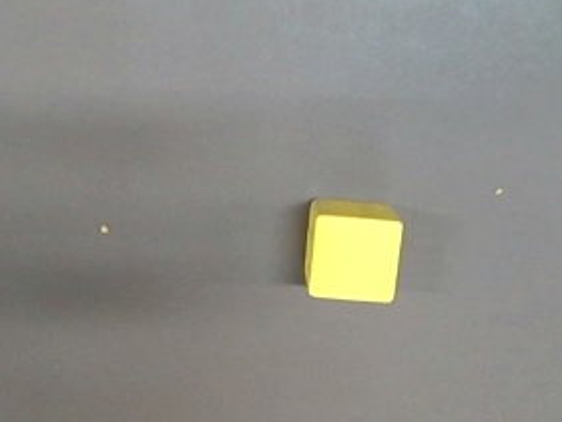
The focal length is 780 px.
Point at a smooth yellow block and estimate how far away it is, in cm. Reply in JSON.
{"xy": [354, 236], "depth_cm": 44.3}
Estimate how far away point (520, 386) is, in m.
0.507
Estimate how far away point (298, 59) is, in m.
0.465
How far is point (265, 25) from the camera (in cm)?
46.1
